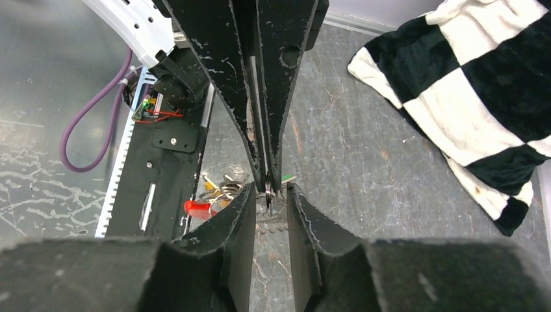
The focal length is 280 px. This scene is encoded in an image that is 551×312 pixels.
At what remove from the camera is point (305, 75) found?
0.547 m

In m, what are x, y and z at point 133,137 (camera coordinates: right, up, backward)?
(-0.227, 0.032, -0.451)

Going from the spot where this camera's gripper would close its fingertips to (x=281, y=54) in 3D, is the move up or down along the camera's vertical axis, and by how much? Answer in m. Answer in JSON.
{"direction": "up", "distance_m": 0.055}

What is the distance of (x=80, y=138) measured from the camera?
43.7 centimetres

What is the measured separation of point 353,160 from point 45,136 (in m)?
0.510

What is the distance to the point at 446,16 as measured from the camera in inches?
18.86

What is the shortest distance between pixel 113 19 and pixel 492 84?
53.5cm

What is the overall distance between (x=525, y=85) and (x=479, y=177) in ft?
0.641

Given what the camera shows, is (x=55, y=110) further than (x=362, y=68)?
No

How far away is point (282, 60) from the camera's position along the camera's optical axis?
106 millimetres

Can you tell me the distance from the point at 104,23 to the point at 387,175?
1.908ft

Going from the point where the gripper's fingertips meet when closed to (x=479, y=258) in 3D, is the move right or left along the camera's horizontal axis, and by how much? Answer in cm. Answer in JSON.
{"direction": "right", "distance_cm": 2.6}

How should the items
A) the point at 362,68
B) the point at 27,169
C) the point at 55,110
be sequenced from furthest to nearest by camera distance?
the point at 362,68 → the point at 55,110 → the point at 27,169

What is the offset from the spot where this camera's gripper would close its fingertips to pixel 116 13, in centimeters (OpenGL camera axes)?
(-17.3, 17.5, -15.9)

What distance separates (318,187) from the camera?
0.497 metres

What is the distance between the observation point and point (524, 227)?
0.561 meters

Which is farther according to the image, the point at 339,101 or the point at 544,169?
the point at 544,169

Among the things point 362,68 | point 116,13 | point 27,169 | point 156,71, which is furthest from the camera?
point 362,68

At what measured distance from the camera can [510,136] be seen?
1.476 ft

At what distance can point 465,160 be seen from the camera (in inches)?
20.45

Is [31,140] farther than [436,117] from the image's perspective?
No

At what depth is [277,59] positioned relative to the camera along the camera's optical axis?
0.346ft

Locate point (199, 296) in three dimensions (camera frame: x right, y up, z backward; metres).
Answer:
(-0.013, -0.024, -0.048)

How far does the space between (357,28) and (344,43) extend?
0.247 feet

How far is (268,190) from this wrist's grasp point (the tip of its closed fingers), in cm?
0.7

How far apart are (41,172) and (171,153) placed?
18.5cm

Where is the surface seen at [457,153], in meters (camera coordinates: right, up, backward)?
(0.344, 0.006, -0.522)
